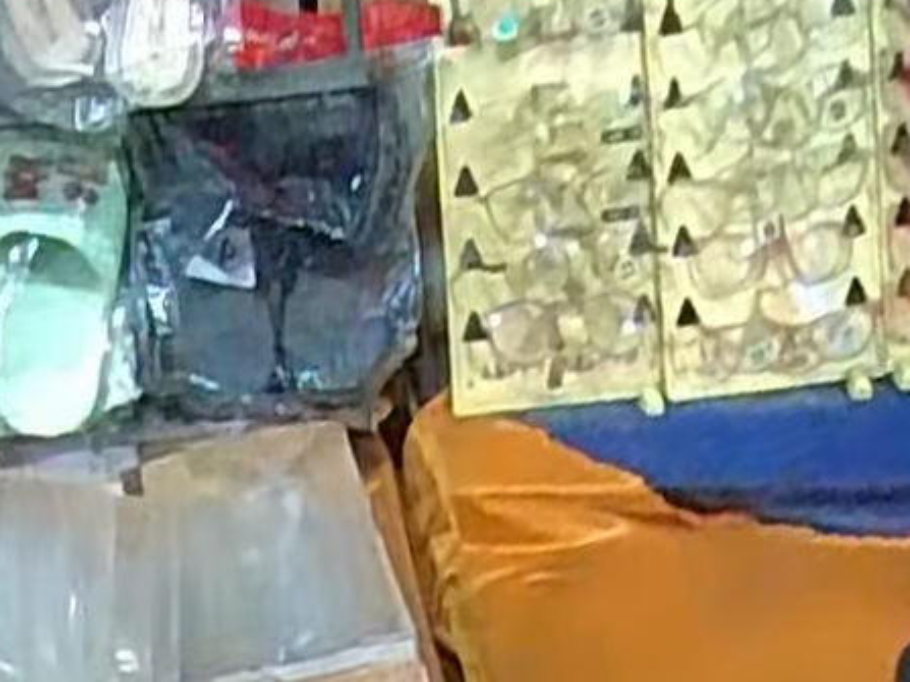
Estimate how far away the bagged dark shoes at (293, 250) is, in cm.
103.4
